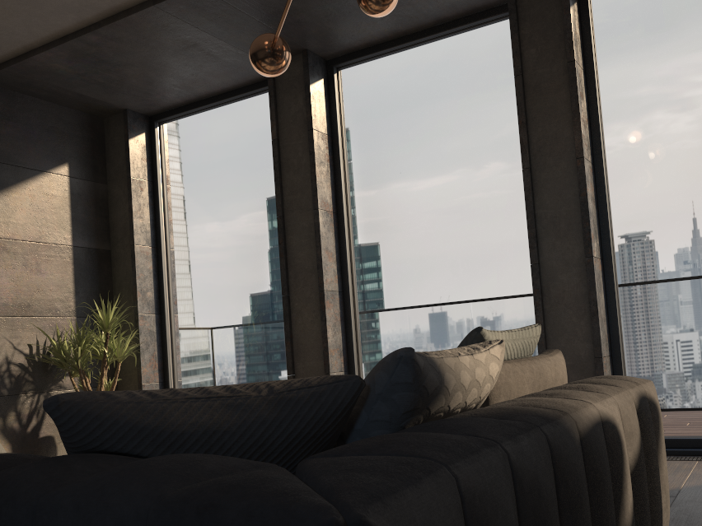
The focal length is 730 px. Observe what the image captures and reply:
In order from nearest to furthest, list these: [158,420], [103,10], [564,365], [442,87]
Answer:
1. [158,420]
2. [564,365]
3. [103,10]
4. [442,87]

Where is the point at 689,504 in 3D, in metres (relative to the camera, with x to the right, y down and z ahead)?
(1.41, 1.01, 2.97)

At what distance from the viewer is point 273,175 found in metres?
5.98

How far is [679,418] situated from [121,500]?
4.14 meters

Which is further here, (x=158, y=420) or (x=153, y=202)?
(x=153, y=202)

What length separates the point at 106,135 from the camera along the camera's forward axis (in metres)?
6.64

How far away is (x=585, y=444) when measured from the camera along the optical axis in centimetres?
146

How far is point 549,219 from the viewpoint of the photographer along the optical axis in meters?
4.51

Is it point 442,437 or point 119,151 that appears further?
point 119,151

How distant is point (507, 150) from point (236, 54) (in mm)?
2134

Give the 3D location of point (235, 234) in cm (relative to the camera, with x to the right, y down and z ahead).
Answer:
(-97, -24, 614)

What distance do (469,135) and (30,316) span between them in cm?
365

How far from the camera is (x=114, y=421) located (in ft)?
3.71

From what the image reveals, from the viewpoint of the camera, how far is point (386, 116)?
547 cm

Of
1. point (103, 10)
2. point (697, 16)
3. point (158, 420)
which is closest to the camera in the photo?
point (158, 420)

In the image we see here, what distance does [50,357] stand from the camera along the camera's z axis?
5829 millimetres

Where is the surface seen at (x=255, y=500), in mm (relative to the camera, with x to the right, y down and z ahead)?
(-103, 257, 771)

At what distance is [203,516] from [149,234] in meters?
5.96

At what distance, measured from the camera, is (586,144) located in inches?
177

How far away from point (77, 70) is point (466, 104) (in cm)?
293

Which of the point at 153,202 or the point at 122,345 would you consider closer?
the point at 122,345

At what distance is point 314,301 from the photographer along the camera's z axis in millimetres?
5365

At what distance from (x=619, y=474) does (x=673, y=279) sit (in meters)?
3.05
